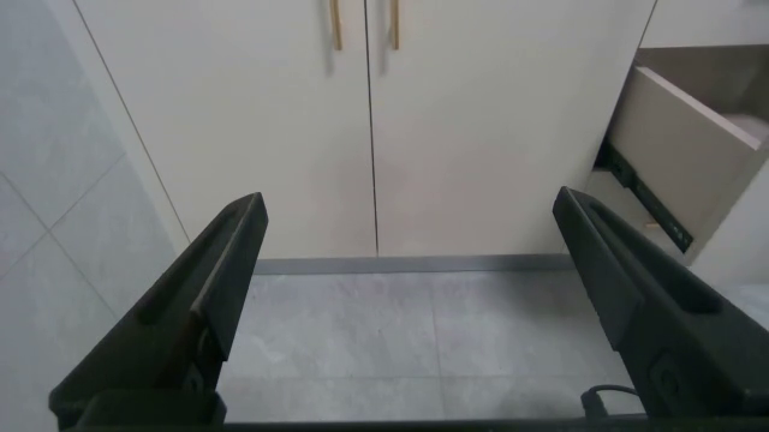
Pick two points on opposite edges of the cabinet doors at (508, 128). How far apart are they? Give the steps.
Actual size ≈ 41.4 cm
Edge pixels: (373, 128), (604, 128)
Size in pixels = 604 − 373 = 231 px
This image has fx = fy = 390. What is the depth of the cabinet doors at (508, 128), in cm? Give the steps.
Distance = focal length × actual size ÷ size in pixels = 390 × 41.4 ÷ 231 = 69.9 cm
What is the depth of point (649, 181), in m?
0.60
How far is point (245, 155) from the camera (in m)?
0.71
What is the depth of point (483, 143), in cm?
70.8
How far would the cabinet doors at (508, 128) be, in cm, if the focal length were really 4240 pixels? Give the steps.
Distance = focal length × actual size ÷ size in pixels = 4240 × 41.4 ÷ 231 = 759.9 cm
